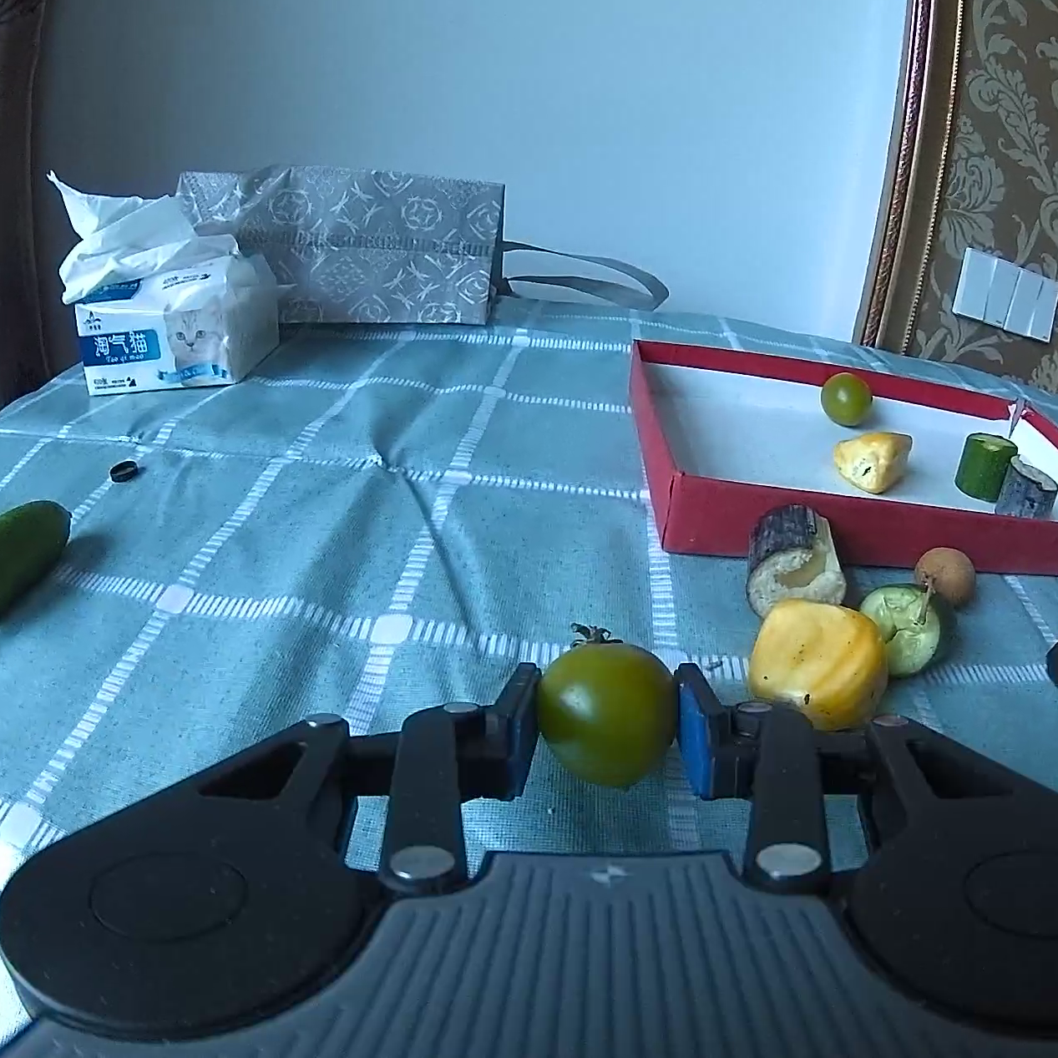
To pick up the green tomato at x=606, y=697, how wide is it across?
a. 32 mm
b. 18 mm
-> a.
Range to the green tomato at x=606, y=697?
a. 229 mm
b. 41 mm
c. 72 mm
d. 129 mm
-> d.
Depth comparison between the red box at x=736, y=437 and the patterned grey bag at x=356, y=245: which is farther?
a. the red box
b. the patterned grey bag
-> b.
